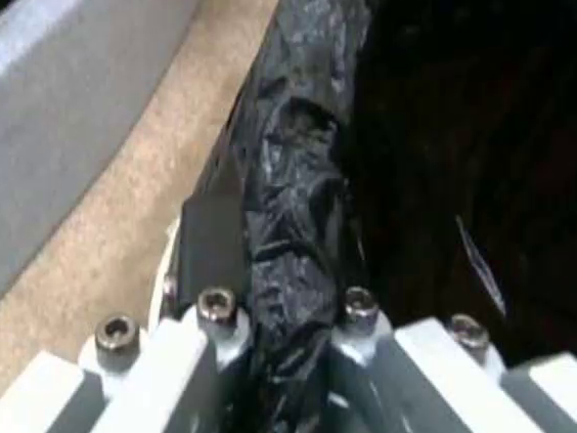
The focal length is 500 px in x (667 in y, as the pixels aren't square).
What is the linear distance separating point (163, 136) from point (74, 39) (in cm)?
16.1

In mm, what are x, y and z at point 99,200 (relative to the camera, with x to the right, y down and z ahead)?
(-219, -14, 558)

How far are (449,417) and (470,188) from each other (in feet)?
0.55

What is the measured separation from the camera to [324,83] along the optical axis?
0.12 meters

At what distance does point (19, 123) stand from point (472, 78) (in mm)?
400

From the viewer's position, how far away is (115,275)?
1.671 feet

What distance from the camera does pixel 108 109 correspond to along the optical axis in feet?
1.84

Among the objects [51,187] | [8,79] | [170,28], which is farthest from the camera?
[170,28]

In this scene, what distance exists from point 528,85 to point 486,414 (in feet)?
0.56

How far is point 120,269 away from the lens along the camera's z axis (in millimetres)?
514

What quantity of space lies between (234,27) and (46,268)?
38.6 cm

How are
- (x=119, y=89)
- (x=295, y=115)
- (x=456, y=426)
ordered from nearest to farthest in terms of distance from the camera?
(x=456, y=426)
(x=295, y=115)
(x=119, y=89)

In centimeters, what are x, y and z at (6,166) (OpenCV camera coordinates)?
(-26.9, -3.5, 44.2)

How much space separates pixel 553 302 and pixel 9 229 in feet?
1.49

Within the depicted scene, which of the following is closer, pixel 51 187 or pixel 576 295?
pixel 576 295

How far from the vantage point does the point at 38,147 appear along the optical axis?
0.47 meters

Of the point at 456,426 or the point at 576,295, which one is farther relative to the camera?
the point at 576,295

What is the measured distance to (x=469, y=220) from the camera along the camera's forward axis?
0.23 m

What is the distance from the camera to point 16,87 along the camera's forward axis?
0.43 m

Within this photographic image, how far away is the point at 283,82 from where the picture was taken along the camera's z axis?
12.4 cm

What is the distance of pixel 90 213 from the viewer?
1.801ft

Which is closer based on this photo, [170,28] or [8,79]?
[8,79]

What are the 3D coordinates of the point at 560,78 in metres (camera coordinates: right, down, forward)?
(0.107, -0.042, 0.216)
